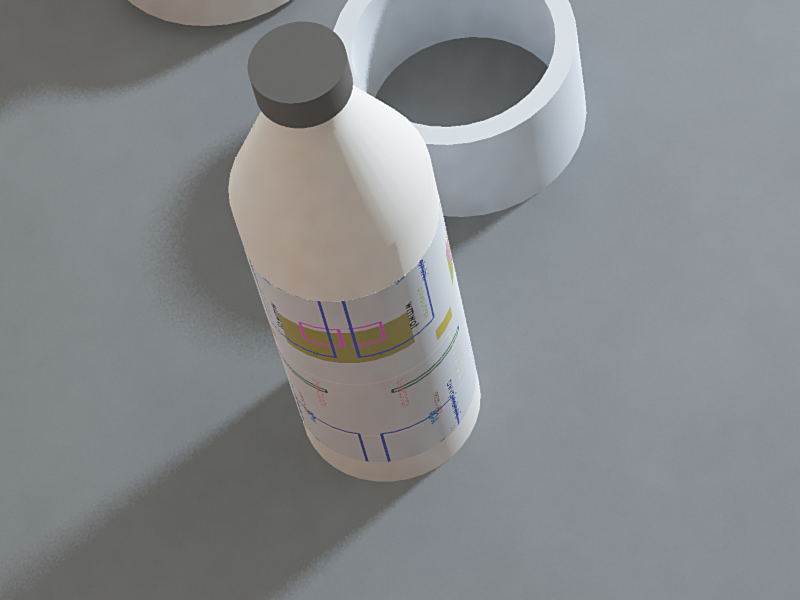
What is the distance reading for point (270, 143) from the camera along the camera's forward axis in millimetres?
828

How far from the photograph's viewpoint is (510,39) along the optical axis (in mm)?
1059

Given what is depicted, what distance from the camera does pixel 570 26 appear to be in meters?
1.002

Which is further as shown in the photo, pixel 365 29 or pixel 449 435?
pixel 365 29

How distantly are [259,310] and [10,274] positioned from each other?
0.100 m

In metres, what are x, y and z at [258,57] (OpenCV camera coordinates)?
(-0.042, -0.072, 0.811)

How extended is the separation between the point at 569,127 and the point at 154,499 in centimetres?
20.7

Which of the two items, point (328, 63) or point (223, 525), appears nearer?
point (328, 63)

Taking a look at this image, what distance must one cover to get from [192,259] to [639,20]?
0.198m

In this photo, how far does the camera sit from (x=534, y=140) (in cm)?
99.6

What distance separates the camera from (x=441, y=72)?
3.472 ft

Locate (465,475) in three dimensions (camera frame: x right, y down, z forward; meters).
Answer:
(0.023, 0.062, 0.965)

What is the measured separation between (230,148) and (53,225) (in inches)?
2.92

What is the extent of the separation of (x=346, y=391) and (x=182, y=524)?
0.096m

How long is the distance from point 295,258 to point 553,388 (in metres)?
0.165

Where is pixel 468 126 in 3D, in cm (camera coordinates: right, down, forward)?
(2.5, -6.3, 98.5)

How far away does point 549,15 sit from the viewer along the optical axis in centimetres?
101.2

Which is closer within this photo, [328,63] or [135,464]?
[328,63]

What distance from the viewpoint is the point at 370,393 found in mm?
914

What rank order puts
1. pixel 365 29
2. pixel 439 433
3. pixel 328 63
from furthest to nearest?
pixel 365 29 → pixel 439 433 → pixel 328 63

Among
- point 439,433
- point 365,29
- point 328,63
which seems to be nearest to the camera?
point 328,63

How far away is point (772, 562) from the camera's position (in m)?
0.932

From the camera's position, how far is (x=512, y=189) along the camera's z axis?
39.88 inches
